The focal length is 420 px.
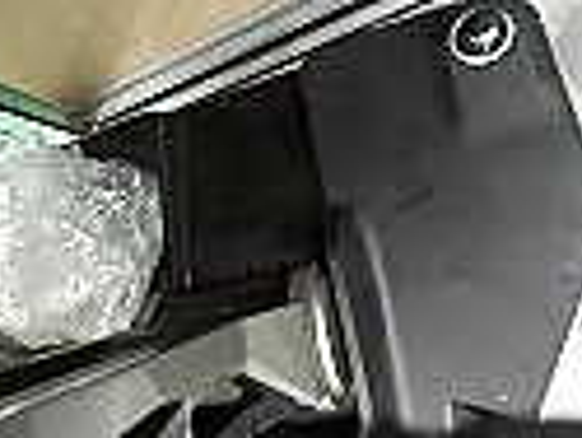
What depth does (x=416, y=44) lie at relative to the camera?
0.419m

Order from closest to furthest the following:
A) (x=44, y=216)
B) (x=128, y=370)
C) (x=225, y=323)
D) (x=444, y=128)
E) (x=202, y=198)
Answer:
(x=128, y=370) < (x=225, y=323) < (x=44, y=216) < (x=444, y=128) < (x=202, y=198)

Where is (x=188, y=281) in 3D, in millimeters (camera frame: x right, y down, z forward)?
(-120, 74, 486)

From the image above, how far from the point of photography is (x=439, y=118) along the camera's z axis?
40.3 centimetres

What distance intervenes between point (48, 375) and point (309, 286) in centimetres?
20.9

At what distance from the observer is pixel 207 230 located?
495mm

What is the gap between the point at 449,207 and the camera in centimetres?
38.9

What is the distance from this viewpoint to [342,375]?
0.329 m

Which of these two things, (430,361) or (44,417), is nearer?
(44,417)

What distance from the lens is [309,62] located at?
452 millimetres

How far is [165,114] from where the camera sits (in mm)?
544

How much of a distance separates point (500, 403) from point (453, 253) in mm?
125

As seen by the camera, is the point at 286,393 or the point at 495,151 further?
the point at 495,151

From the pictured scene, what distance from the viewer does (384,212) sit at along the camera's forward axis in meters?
0.401

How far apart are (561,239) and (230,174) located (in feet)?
1.091

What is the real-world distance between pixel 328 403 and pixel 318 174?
0.213 m

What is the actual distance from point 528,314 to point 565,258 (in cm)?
5.4

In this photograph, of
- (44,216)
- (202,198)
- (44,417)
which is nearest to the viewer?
(44,417)

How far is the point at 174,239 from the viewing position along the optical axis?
0.491m

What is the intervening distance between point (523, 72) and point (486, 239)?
15.4 centimetres

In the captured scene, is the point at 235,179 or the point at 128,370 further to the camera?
the point at 235,179

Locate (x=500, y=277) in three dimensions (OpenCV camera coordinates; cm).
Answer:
(17.7, 4.9, 36.9)

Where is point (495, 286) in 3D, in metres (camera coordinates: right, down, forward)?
(0.173, 0.057, 0.369)
